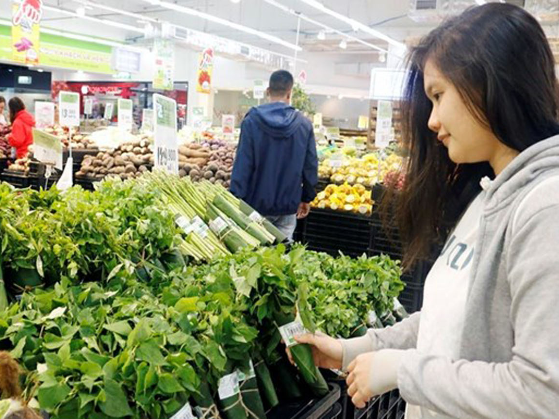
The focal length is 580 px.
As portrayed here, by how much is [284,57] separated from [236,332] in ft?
61.0

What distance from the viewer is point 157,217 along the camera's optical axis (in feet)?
6.32

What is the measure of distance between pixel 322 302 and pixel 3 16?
17.8 metres

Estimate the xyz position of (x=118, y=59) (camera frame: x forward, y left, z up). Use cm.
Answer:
(1451, 404, 375)

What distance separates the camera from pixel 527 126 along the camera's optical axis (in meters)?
1.10

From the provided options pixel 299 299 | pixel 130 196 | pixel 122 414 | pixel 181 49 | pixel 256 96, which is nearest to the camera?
pixel 122 414

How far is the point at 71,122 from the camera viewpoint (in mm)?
5104

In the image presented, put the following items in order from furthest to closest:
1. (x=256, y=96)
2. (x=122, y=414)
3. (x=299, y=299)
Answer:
(x=256, y=96)
(x=299, y=299)
(x=122, y=414)

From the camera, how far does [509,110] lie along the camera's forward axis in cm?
108

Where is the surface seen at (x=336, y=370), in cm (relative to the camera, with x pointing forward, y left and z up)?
(161, -16, -44)

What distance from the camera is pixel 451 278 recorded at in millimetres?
1227

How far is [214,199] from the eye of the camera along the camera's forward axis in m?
2.66

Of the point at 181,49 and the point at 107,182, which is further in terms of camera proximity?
the point at 181,49

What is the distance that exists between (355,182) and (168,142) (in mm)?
2774

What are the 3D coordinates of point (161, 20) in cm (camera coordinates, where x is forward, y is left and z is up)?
(1822, 369, 594)

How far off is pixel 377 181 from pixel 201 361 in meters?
3.83

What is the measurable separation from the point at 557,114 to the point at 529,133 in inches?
3.1

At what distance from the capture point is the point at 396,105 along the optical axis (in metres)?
1.60

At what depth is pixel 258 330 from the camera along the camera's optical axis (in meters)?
1.36

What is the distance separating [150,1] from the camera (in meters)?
12.3

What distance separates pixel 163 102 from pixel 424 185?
1883mm

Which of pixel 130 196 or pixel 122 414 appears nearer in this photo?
pixel 122 414

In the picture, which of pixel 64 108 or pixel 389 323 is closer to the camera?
pixel 389 323
